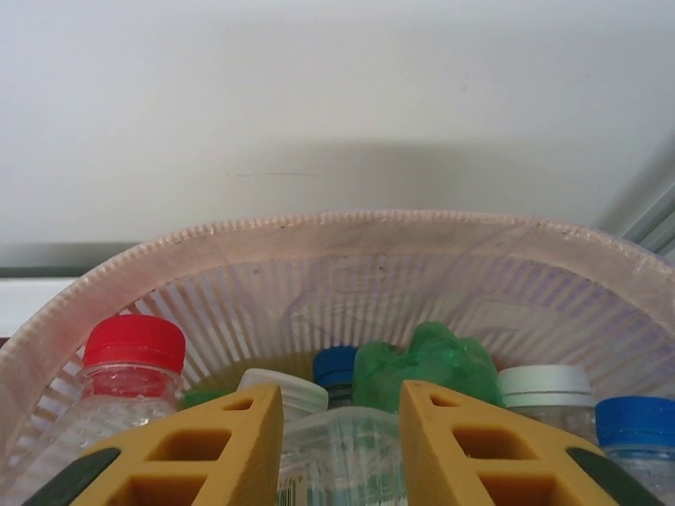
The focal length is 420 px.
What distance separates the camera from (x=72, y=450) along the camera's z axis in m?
0.13

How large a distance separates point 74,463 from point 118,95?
32.3 centimetres

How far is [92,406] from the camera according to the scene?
0.14 m

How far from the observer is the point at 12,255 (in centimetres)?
48.5

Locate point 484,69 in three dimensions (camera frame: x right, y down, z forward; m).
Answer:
(0.110, -0.138, 0.311)

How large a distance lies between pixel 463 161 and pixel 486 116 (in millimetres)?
55

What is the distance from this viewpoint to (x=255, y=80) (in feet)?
1.02

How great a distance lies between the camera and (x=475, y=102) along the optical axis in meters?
0.34

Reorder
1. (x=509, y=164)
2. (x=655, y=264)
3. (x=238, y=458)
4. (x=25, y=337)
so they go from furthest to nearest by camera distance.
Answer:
(x=509, y=164)
(x=655, y=264)
(x=25, y=337)
(x=238, y=458)

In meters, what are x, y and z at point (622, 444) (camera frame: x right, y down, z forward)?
(0.102, 0.069, 0.148)

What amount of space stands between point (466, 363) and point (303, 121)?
242 millimetres

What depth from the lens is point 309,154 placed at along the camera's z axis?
37.7 centimetres

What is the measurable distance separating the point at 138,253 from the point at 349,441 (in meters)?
0.12

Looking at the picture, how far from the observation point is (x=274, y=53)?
29.3 centimetres

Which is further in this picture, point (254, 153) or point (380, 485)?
point (254, 153)

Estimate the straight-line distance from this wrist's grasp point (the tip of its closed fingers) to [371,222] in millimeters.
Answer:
88

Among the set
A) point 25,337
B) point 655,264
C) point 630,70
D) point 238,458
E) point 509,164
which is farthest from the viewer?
point 509,164

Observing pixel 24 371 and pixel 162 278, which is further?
pixel 162 278

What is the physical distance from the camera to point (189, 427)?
0.07 m

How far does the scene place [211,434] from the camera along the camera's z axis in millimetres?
71

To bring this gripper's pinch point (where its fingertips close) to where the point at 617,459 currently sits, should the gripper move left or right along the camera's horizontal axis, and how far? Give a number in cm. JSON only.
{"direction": "right", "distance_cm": 10.0}

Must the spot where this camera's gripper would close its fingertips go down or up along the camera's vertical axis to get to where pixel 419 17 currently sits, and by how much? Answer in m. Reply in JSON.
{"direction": "up", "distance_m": 0.191}

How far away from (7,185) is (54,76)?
15.3 centimetres

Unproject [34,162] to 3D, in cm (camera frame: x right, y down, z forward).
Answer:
(-27.2, -8.0, 36.7)

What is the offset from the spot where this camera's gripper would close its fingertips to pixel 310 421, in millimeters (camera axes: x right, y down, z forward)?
(-13, 39, 86)

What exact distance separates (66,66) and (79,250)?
253 millimetres

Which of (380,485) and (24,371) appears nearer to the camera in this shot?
(24,371)
